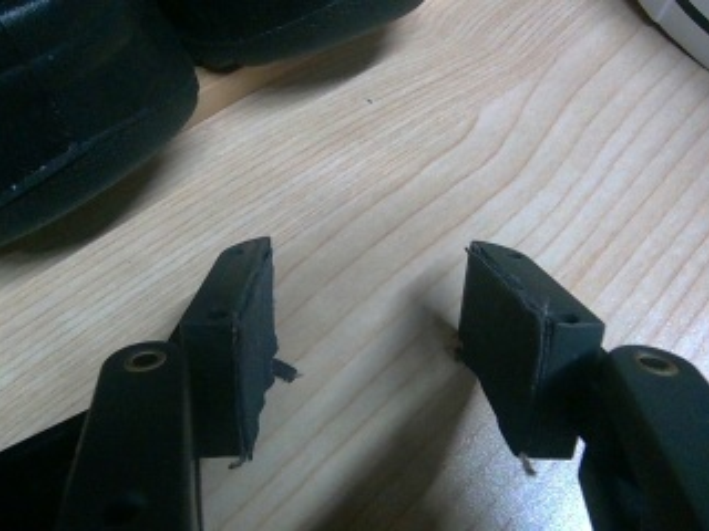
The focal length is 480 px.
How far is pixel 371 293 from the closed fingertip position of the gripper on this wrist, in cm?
0.2

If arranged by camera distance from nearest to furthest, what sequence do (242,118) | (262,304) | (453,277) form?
(262,304), (453,277), (242,118)

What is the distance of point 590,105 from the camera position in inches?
6.01

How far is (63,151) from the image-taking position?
0.088 meters

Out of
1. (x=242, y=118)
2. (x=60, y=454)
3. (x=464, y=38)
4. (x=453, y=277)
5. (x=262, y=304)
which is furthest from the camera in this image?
(x=464, y=38)

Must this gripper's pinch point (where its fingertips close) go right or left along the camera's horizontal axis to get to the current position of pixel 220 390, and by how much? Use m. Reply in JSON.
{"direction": "left", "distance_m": 0.023}

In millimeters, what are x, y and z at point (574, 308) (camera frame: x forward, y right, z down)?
(72, 32, 6)

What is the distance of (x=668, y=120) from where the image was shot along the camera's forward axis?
0.151 metres

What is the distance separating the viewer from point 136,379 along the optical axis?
0.063 m

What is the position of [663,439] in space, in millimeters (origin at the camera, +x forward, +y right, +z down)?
(55, 34, 19)

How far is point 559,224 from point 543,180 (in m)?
0.015

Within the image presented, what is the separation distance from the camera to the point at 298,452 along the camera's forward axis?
96mm

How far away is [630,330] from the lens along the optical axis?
115mm

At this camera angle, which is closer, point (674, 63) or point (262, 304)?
point (262, 304)

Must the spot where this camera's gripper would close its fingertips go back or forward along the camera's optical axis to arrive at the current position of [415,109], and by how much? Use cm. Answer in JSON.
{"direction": "forward", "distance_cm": 3.2}

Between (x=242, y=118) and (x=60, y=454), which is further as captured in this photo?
(x=242, y=118)

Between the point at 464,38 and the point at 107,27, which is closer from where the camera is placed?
the point at 107,27

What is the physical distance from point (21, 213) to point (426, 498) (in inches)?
3.77

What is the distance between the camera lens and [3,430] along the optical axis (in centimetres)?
9.3

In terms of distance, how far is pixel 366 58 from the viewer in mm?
156

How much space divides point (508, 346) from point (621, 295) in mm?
58

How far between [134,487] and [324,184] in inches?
3.72

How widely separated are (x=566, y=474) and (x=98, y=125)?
116 mm

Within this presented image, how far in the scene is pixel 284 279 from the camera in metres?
0.115

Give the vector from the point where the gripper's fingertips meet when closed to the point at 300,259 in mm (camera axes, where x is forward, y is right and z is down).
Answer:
(4, -16, -9)

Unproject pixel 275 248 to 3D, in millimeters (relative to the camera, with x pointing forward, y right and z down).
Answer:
(119, -20, -4)

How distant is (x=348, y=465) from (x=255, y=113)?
0.100 meters
